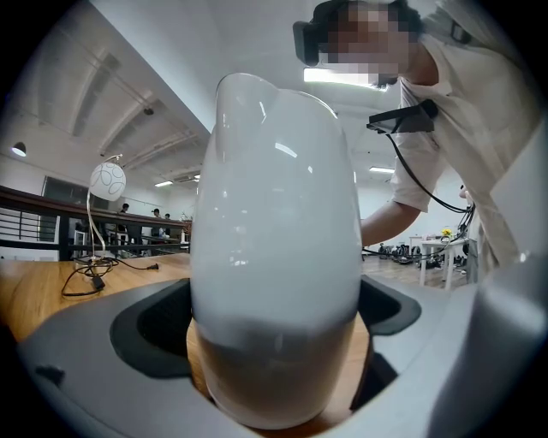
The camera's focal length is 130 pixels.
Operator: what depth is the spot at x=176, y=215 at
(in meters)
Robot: 5.17 meters
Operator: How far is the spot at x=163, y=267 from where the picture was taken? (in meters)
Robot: 0.42 meters
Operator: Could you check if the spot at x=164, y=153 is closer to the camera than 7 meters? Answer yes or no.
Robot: yes
